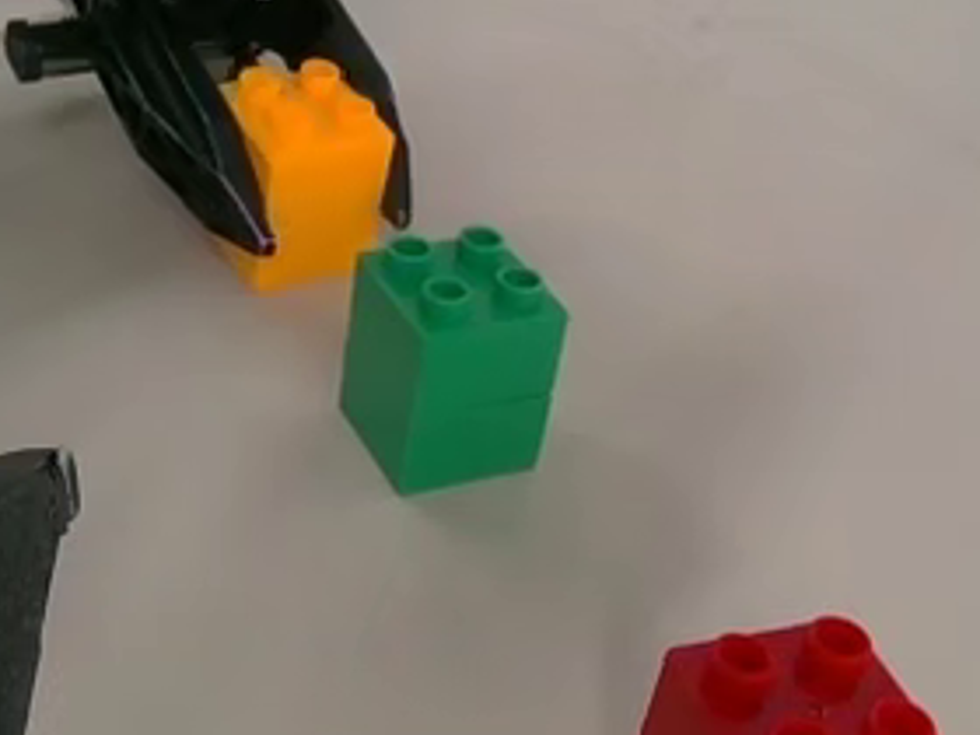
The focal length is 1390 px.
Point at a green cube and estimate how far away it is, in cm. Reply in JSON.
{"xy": [453, 320], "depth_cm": 25.1}
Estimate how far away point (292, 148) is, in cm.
30.1
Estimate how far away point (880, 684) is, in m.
0.193
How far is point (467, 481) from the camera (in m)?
0.273
